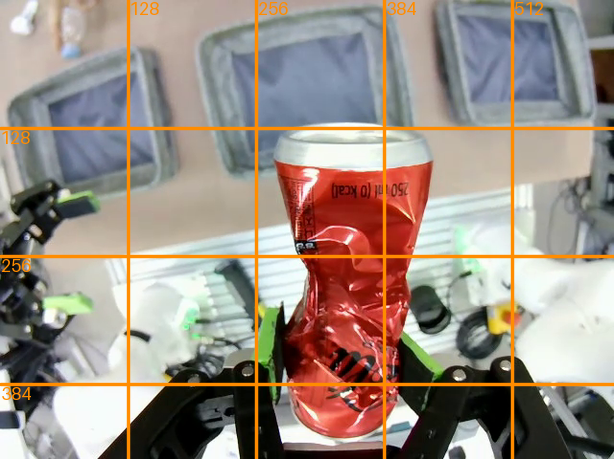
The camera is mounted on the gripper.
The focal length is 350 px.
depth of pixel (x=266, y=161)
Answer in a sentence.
From the viewpoint of this photo, pixel (x=266, y=161) is 55.2 cm away.

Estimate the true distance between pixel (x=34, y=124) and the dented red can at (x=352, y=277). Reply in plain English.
Straight-line distance, pixel (x=34, y=124) to the dented red can at (x=352, y=277): 67.7 cm.

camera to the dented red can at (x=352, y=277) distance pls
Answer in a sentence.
The dented red can at (x=352, y=277) appears at a camera distance of 10.4 cm.

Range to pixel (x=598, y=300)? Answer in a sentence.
Seen from the camera, pixel (x=598, y=300) lies at a depth of 41.3 cm.

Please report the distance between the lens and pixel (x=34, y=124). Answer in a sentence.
In camera coordinates, pixel (x=34, y=124) has a depth of 48.8 cm.

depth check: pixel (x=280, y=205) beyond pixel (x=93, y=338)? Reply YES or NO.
NO

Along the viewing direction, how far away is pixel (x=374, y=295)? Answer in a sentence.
Measured from the camera, pixel (x=374, y=295) is 10.5 cm away.

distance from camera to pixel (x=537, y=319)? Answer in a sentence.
Pixel (x=537, y=319) has a depth from the camera of 50.5 cm.

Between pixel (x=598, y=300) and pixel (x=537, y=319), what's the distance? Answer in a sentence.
Measured in 3D, the distance from pixel (x=598, y=300) to pixel (x=537, y=319) is 12.0 cm.

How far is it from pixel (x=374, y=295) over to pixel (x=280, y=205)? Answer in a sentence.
Taking depth into account, pixel (x=374, y=295) and pixel (x=280, y=205) are 49.5 cm apart.

